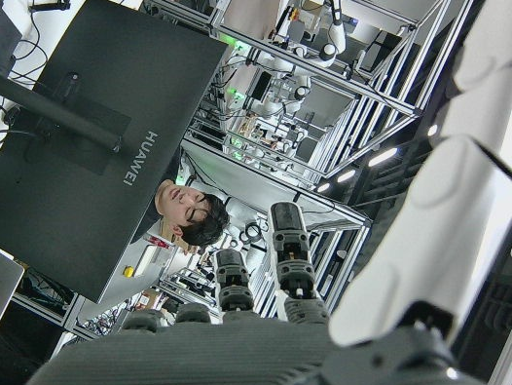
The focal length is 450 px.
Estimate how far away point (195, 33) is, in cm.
84.8
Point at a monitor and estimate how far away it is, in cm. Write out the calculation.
Pixel: (60, 203)
Edge pixels: (29, 264), (156, 18)
Size in pixels = sqrt((156 - 29)^2 + (264 - 18)^2) = 277 px
True size: about 52.4 cm
Depth = focal length * true size / size in pixels = 450 * 52.4 / 277 = 85.1 cm
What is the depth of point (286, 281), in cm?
20.6
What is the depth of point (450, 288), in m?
0.078
